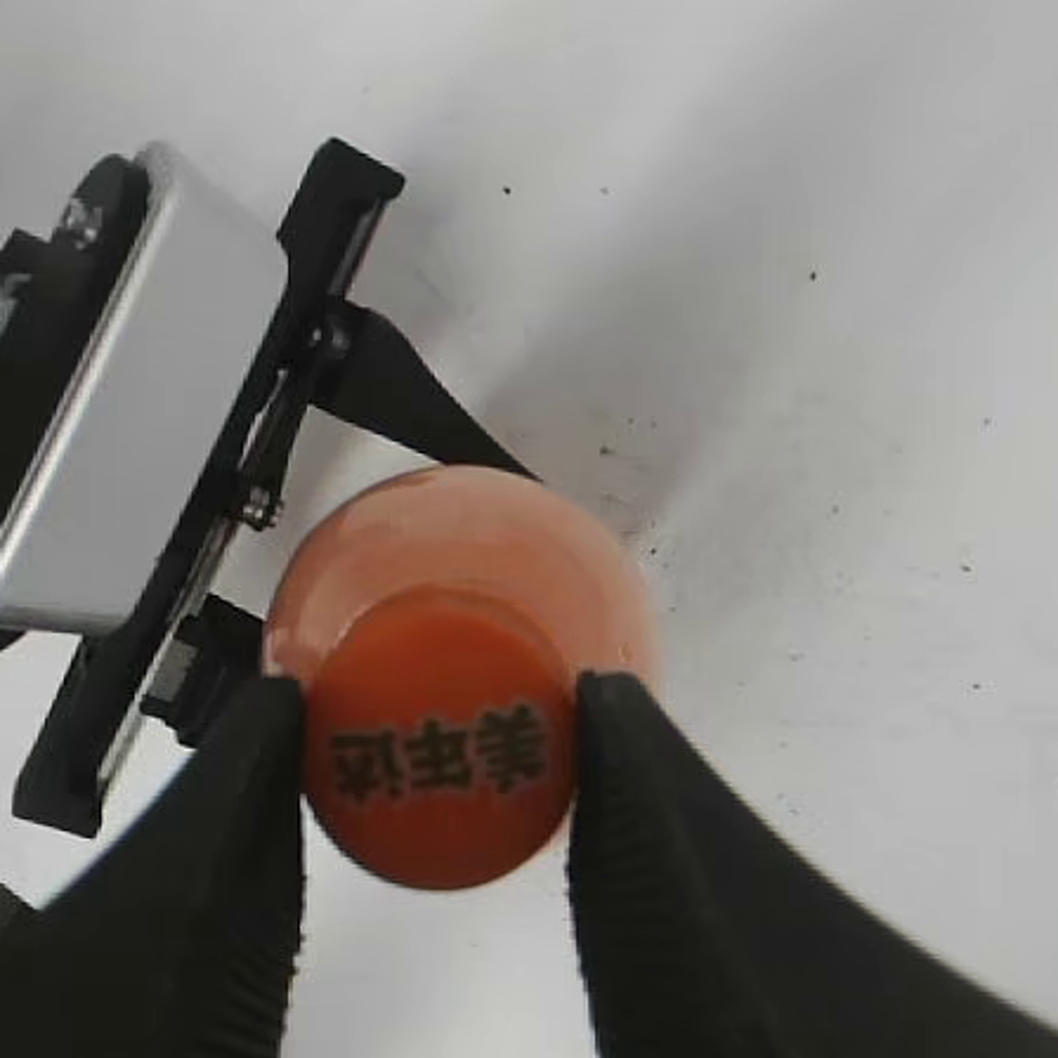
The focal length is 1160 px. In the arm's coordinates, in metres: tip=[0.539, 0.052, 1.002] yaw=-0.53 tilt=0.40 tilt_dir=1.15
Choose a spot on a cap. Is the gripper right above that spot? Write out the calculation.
Cap: at (442, 766)
Spot straight below the gripper: (442, 765)
Offset right in the image ≈ 0.000 m
Offset up in the image ≈ 0.001 m
Image right, in the arm's axes = (cos(yaw), sin(yaw)) = (cos(-0.53), sin(-0.53)) = (0.863, -0.506)
Image up, in the arm's axes = (-sin(yaw), cos(yaw)) = (0.506, 0.863)
Move = offset right × image right + offset up × image up = 0.000 × (0.863, -0.506) + 0.001 × (0.506, 0.863) = (0.001, 0.001) m
New position = tip + move = (0.539, 0.052) + (0.001, 0.001) = (0.540, 0.053) m
Distance to move = √(0.001² + 0.001²) = 0.001 m
Lined up (within 0.02 m)? 0.001 < 0.02, so yes
